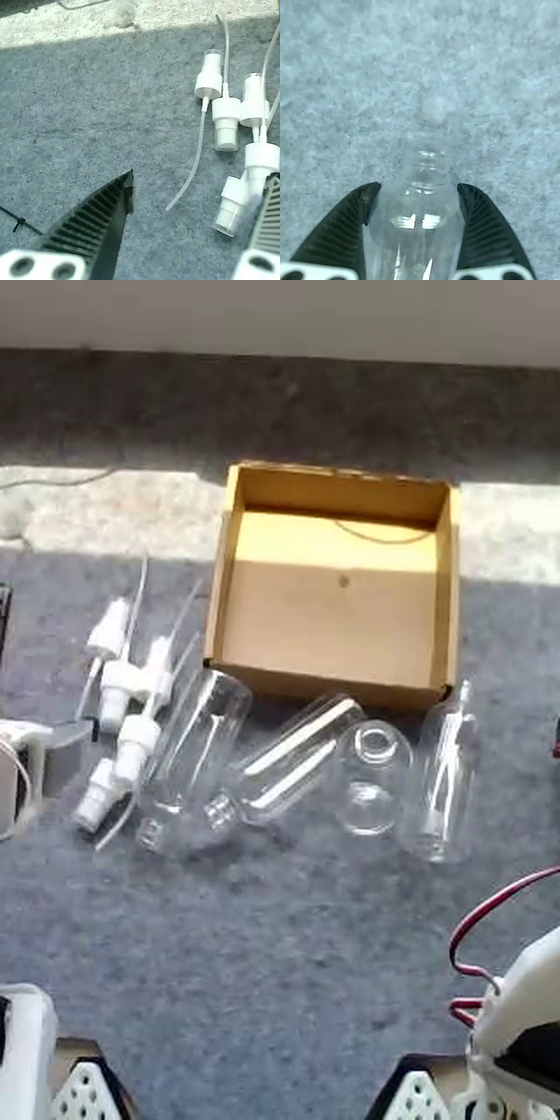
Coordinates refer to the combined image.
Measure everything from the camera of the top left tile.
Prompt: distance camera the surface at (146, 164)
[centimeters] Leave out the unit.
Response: 23.0

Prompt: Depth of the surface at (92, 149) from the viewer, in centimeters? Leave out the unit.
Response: 24.5

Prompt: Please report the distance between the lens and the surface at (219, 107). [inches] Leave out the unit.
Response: 8.3

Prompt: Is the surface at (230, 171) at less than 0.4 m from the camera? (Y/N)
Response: Y

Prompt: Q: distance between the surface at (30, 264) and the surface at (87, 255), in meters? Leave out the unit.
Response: 0.016

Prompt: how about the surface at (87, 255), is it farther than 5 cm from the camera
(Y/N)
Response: Y

